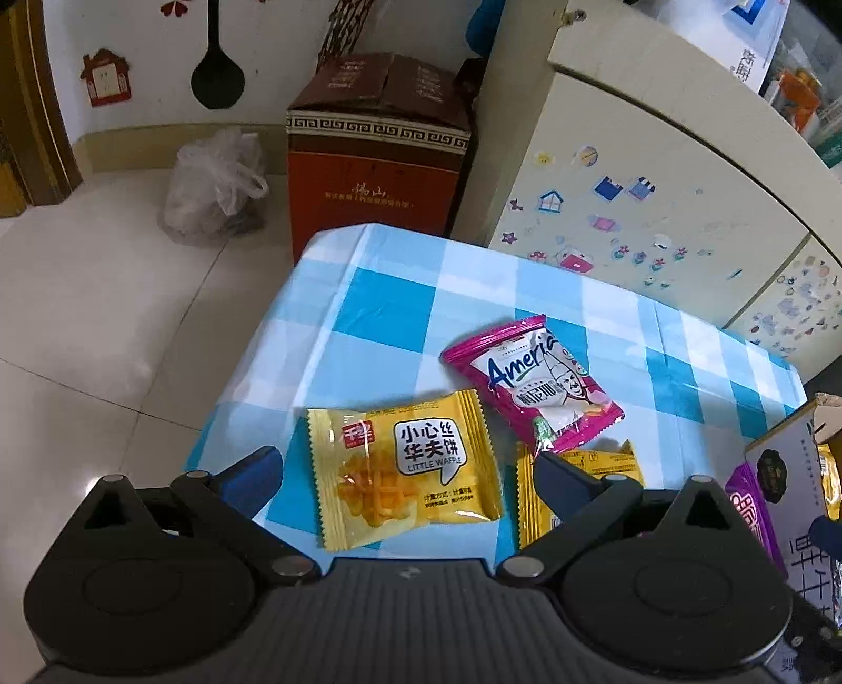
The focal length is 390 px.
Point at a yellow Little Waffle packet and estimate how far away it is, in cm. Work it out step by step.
Pixel: (402, 476)
Endpoints: (314, 482), (495, 459)
Span in the image = √((495 − 314)² + (482 − 459)²) = 182 px
Physical span ≈ 8.4 cm
Depth = focal length × physical span ÷ span in the image = 390 × 8.4 ÷ 182 = 18.0 cm
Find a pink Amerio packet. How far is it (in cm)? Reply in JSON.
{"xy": [531, 387], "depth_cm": 19.7}
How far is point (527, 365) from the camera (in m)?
0.208
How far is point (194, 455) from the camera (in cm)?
18.1
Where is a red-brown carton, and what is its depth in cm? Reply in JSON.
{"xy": [376, 152], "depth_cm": 38.9}
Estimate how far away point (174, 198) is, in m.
0.545
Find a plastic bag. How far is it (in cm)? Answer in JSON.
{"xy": [216, 189], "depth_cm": 49.9}
